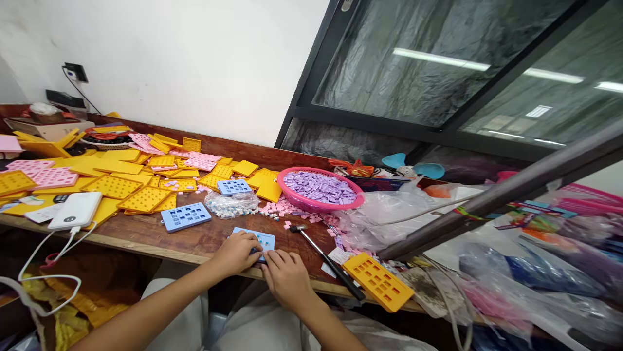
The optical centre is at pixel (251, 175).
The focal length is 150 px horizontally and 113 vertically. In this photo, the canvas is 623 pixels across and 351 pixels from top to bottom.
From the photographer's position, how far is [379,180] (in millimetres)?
745

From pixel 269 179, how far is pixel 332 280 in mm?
520

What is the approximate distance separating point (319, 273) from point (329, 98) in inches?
39.41

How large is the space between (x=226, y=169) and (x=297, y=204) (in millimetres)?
438

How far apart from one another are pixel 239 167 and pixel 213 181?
0.633ft

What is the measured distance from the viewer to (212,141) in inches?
34.88

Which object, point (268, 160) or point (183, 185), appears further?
point (268, 160)

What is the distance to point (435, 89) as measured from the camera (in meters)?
0.745

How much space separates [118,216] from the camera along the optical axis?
465mm

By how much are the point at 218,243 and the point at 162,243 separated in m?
0.149

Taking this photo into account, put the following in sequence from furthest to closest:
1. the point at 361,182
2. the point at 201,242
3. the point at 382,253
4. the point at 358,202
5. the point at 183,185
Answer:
the point at 361,182, the point at 183,185, the point at 358,202, the point at 382,253, the point at 201,242

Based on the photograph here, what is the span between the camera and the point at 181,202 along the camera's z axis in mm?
567

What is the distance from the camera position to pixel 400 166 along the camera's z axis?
2.567 feet

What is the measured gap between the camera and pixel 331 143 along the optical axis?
930mm

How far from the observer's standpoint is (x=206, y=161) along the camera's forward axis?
83.5 centimetres

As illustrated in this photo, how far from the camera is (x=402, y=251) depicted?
440 millimetres

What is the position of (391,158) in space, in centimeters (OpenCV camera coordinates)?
(74.7, -12.1, 82.4)

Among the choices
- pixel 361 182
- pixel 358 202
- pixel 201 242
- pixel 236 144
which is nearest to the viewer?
pixel 201 242

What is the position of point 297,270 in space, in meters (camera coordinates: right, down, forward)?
(0.101, 0.278, 0.343)

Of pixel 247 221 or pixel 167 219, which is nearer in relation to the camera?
pixel 167 219

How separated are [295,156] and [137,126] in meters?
0.929

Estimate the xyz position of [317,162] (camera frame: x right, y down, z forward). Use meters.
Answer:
(0.367, -0.103, 0.866)

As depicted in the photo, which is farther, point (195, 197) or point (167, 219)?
point (195, 197)
